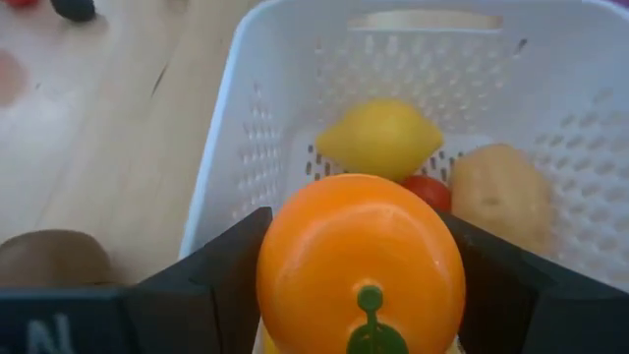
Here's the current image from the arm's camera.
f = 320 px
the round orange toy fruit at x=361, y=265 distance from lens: 71 mm
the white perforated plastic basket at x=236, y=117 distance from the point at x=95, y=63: 189 mm
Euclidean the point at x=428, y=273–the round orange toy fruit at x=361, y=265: 15 mm
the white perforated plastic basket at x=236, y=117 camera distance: 119 mm
